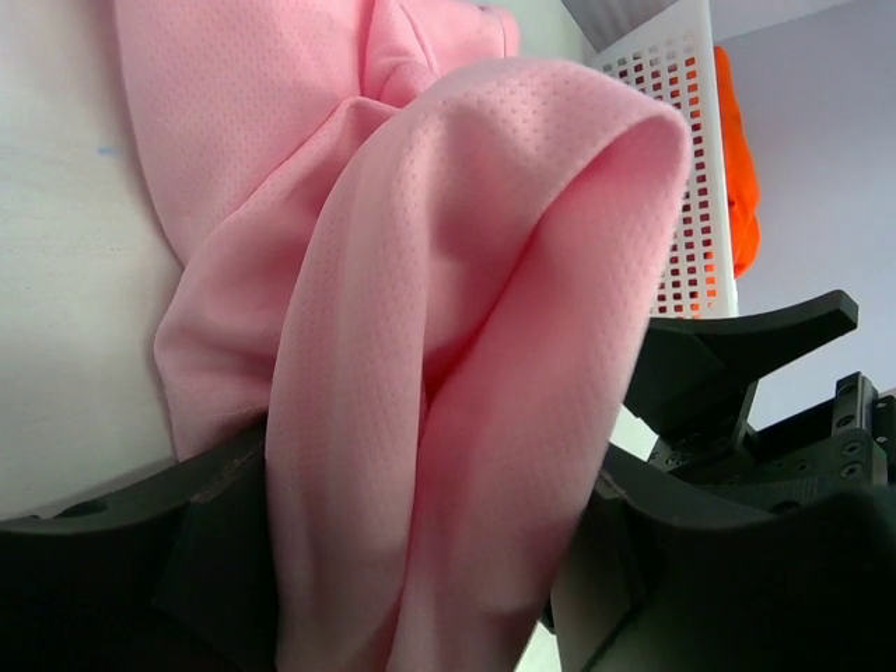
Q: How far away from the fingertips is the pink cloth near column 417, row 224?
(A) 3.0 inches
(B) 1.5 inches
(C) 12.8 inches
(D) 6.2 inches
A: (A)
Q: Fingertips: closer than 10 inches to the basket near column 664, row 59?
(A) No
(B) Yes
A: (A)
